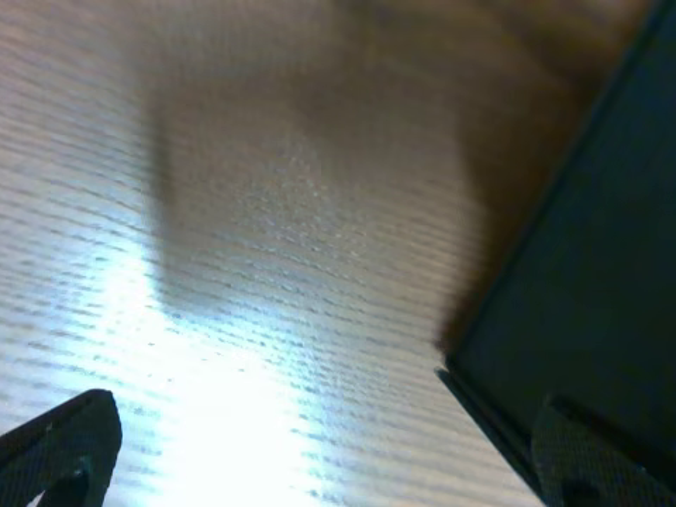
Input: I need the actual distance from the point at x=306, y=373 to the point at x=445, y=89, not the on-screen one. Use mm. No need to be exact. Reply in plain English.
Output: It's about 104 mm.
Input: Compute the depth difference, the point at x=362, y=383 minus the point at x=652, y=471. Use mm. No need to be exact. Reply in plain English.
Output: I'd say 101 mm.
Input: Is the separation between the point at x=309, y=140 and the camera under 89 mm?
Output: No.
Input: What's the distance from my viewpoint to the point at x=175, y=142, in mm? No need to be exact. Reply in plain English.
Output: Roughly 133 mm from the viewpoint.
Input: Where along the depth axis is the point at x=445, y=89, counting from the camera, in mm? No need to be exact. Reply in plain English.
Output: 143 mm, roughly.
Input: How far off is the point at x=306, y=373 from whoever took this picture, in mm? No need to be exact. Reply in plain English.
Output: Around 159 mm.
Input: Looking at this photo, what's the depth of the point at x=280, y=157, in mm? No need to be exact. Reply in plain English.
Output: Roughly 140 mm from the viewpoint.
